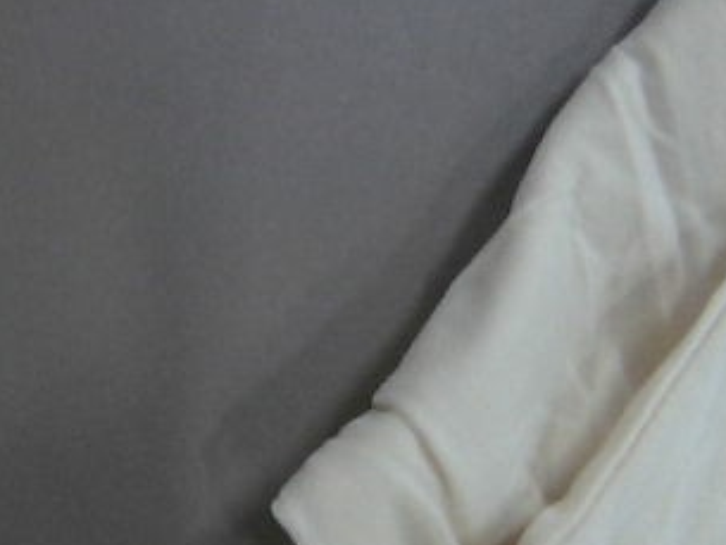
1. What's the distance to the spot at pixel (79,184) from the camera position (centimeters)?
18 cm.
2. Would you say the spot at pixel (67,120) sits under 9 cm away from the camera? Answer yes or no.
No.
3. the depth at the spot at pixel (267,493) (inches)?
7 in.
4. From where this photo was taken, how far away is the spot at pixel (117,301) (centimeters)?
18 cm.
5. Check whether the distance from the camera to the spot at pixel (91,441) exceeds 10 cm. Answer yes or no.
Yes.
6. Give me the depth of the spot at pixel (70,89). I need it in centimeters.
18 cm.
